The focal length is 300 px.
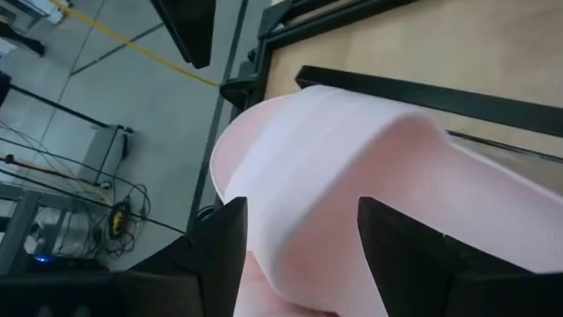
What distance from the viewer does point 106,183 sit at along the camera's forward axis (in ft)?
7.942

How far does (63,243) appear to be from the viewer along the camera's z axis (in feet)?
7.037

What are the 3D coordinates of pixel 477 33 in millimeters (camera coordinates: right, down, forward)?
(207, -133, 319)

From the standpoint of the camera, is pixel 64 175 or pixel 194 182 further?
pixel 64 175

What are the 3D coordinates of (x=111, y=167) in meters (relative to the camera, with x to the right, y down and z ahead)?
(-1.403, 0.077, 2.443)

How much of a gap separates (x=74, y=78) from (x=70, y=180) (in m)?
2.282

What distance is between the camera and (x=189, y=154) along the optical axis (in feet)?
6.413

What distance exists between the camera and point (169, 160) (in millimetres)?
2059

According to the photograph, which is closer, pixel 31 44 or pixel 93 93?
pixel 93 93

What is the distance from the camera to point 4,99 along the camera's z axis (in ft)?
6.512

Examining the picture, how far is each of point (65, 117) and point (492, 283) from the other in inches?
160.94

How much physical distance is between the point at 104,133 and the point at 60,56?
3238 mm

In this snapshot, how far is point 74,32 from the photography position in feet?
15.473

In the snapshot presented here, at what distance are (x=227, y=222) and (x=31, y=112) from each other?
4503 mm

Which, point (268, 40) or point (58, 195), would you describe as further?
point (58, 195)

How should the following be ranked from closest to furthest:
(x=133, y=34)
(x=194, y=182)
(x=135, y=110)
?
1. (x=194, y=182)
2. (x=135, y=110)
3. (x=133, y=34)

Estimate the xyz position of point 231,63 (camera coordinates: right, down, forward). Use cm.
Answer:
(-34.0, -64.7, 205.3)

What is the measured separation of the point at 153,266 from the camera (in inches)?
2.35

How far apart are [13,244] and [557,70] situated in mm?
2558

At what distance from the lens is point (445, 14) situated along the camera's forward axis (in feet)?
1.139

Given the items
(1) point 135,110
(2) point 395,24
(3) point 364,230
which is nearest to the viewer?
(3) point 364,230

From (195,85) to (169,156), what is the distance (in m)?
0.559

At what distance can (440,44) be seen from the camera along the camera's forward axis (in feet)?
1.112
